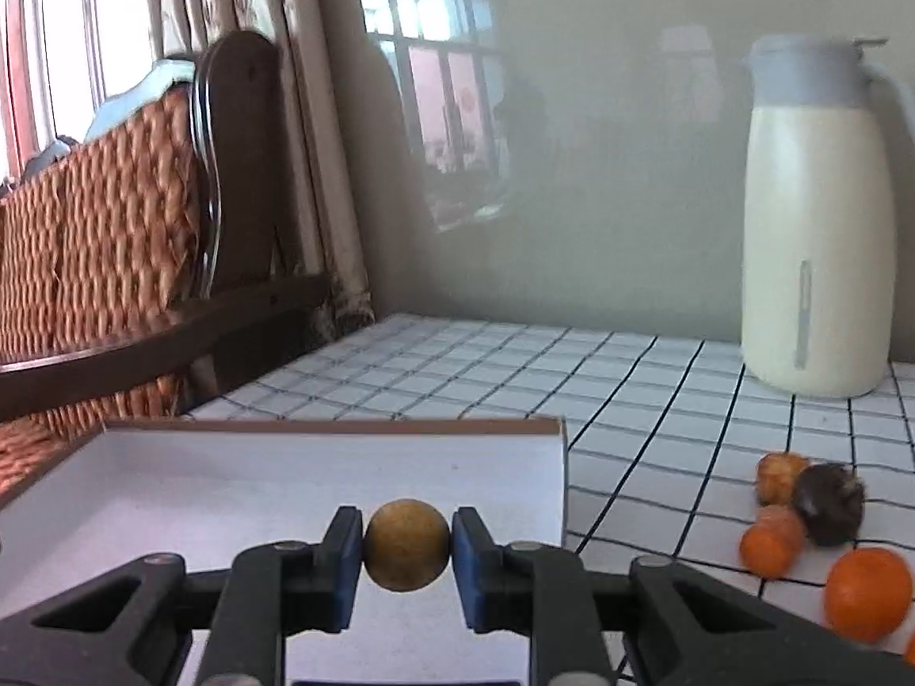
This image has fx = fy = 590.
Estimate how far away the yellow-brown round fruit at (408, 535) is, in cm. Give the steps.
Real size ≈ 2.0 cm
Edge pixels: (399, 591), (414, 499)
Size in the image = √((414 − 399)² + (591 − 499)²) = 93 px
Distance = focal length × real size ÷ size in the image = 590 × 2.0 ÷ 93 = 12.7 cm
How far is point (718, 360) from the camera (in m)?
0.464
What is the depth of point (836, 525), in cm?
22.1
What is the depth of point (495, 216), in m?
0.642
